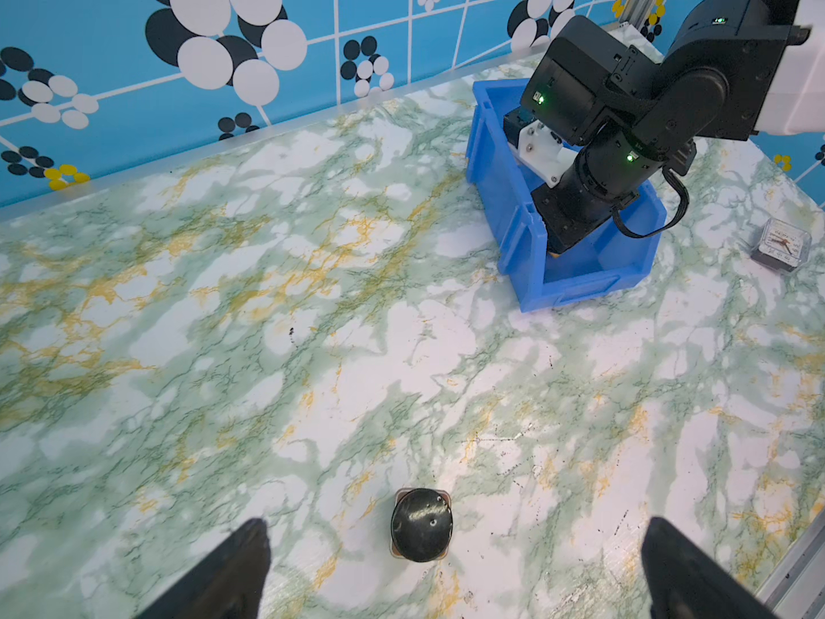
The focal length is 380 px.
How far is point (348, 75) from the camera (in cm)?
55.7
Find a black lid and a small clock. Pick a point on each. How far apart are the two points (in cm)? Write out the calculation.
Black lid: at (421, 525), depth ≈ 26.4 cm
Small clock: at (780, 244), depth ≈ 53.9 cm
Difference across the image ≈ 54.3 cm
Depth difference = 53.9 - 26.4 = 27.5 cm
Total distance = √(difference across the image² + depth difference²) = √(54.3² + 27.5²) = 60.9 cm
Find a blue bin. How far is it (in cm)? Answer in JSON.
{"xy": [564, 284], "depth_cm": 41.8}
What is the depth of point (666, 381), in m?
0.456
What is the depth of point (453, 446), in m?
0.392
